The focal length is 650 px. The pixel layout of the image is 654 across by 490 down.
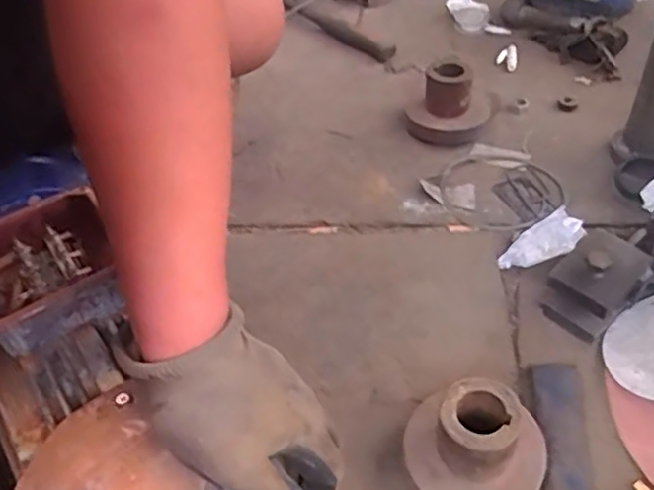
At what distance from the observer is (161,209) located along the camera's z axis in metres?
0.342

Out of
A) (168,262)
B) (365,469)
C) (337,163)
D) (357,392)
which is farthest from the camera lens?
(337,163)

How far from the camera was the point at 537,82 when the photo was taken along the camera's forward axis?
1.010m

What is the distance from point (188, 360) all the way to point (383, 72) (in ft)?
2.591

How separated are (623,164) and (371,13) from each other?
633mm

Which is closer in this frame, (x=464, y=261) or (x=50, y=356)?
(x=50, y=356)

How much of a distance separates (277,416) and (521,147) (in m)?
0.618

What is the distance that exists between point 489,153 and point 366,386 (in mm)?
401

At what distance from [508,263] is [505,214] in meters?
0.085

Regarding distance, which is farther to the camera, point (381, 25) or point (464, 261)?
point (381, 25)

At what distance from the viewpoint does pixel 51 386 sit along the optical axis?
441 millimetres

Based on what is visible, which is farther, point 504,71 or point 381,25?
point 381,25

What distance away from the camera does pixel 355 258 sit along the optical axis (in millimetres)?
738

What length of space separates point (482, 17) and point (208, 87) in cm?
93.4

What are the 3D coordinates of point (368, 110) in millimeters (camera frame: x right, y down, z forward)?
(64, -204, 981)

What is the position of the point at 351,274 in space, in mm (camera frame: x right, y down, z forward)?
(27, 32, 718)

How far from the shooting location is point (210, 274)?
1.222 ft

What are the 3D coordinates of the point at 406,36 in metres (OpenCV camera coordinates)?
(0.146, -0.381, 1.178)

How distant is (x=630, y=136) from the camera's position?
2.645 ft

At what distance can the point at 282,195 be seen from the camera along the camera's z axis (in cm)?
83.5

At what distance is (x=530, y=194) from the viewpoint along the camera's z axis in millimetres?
798

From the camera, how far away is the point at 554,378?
587mm

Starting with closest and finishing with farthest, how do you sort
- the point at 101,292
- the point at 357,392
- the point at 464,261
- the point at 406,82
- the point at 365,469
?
the point at 101,292 → the point at 365,469 → the point at 357,392 → the point at 464,261 → the point at 406,82
